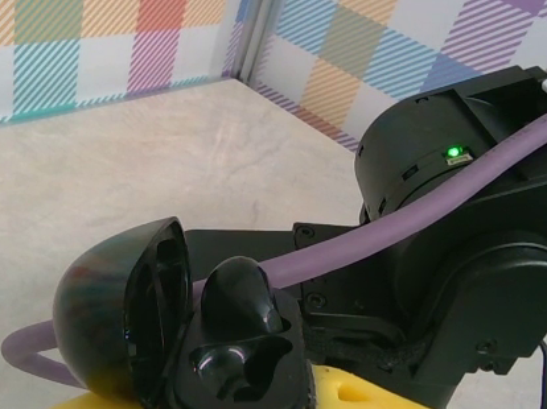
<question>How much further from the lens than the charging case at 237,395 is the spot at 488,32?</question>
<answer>0.624 m</answer>
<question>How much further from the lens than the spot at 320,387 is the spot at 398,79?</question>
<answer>0.709 m</answer>
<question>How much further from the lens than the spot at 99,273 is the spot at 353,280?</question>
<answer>0.109 m</answer>
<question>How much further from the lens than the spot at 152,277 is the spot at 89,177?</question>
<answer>0.453 m</answer>
